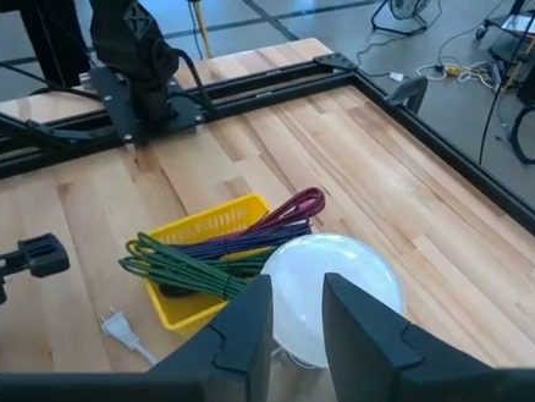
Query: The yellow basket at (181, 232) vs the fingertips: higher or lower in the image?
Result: higher
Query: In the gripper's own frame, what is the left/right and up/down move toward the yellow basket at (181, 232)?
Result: left 4.0 inches and down 4.2 inches
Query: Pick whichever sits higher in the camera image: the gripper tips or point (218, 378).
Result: the gripper tips
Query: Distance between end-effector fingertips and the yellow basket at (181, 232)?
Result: roughly 13.2 inches
